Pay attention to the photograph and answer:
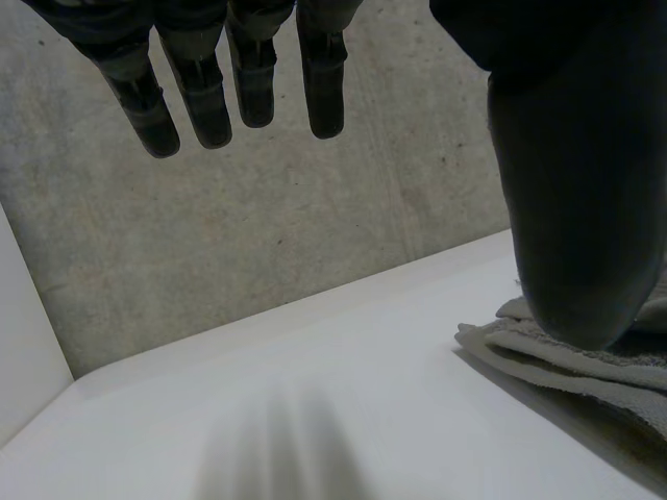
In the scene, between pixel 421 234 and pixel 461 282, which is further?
pixel 421 234

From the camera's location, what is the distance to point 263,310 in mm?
668

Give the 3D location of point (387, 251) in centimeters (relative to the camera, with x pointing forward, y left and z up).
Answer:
(70.0, -9.0, 0.3)

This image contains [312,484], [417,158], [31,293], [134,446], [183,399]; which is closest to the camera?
[312,484]

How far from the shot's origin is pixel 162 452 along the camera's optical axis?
324mm

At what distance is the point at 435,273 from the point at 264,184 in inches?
11.74

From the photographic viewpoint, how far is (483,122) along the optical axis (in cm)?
71.4

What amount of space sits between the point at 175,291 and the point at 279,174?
24.6 centimetres

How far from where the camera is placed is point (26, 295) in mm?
565

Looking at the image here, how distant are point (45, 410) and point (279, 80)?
0.559m

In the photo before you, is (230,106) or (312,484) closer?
(312,484)

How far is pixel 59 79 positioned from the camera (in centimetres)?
58.1

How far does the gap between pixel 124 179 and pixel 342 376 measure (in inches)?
18.14

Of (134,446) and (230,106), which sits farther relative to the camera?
(230,106)

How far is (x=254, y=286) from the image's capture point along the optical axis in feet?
2.173

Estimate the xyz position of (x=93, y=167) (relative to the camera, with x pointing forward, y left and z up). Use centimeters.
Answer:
(60.0, 35.7, 12.8)

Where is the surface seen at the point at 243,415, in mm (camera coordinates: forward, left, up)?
(350, 78, -139)

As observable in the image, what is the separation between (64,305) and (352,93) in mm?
556

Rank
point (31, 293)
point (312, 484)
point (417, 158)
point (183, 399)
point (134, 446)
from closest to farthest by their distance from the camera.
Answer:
point (312, 484)
point (134, 446)
point (183, 399)
point (31, 293)
point (417, 158)

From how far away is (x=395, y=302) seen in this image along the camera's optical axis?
52.9cm

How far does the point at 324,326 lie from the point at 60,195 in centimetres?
43.5

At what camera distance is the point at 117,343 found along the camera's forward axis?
63.0 cm

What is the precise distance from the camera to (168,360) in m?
0.559
